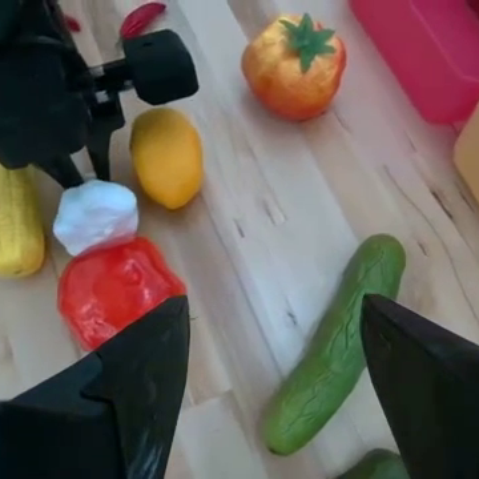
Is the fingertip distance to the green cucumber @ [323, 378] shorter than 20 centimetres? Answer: yes
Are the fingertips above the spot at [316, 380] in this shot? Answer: yes
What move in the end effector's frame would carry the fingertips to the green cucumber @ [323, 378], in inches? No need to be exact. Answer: right 2 inches; down 4 inches; forward 5 inches
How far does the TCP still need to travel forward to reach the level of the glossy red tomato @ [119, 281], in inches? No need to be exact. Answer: 5 inches
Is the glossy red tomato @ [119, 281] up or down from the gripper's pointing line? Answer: down
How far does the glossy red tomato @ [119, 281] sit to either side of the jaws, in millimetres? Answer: left 80 millimetres
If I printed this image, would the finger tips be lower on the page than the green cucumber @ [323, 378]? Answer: no
